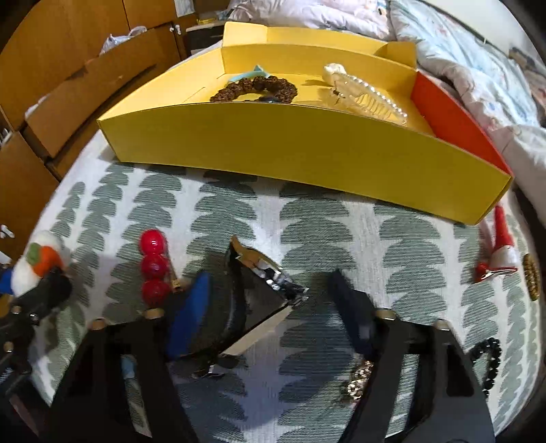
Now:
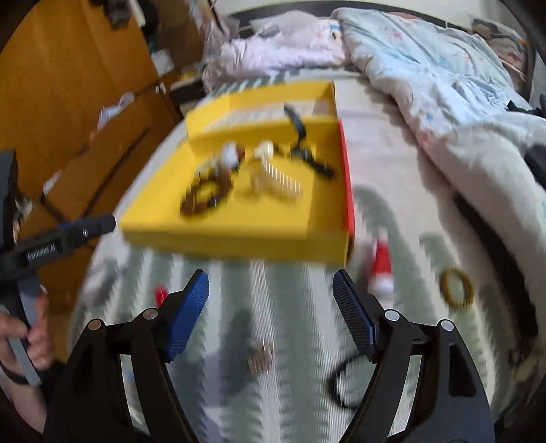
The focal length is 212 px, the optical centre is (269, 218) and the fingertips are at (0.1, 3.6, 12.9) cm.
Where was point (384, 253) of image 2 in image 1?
[504, 227]
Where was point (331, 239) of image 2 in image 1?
[487, 169]
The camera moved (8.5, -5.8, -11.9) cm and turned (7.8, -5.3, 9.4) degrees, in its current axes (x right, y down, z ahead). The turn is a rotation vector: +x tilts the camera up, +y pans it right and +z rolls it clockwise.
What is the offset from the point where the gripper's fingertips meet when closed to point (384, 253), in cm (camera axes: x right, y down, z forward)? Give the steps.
Same point in image 1: (504, 227)
Lens distortion: too large to triangulate
Depth ≈ 19.2 cm
Right of the camera ≈ 11.8 cm
Down from the camera ≈ 3.5 cm
Offset = (right, down, depth) - fingertips = (11.8, 3.5, 19.2) - (0.1, 3.6, 12.9) = (11.7, -0.1, 6.3) cm
Between the fingers? no
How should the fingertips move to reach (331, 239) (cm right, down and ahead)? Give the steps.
Same point in image 1: (487, 169)
Lens distortion: too large to triangulate
Depth ≈ 18.0 cm
Right of the camera ≈ 5.5 cm
Down from the camera ≈ 1.8 cm
Offset = (right, down, depth) - fingertips = (5.5, 1.8, 18.0) - (0.1, 3.6, 12.9) = (5.4, -1.8, 5.1) cm
Between the fingers? no
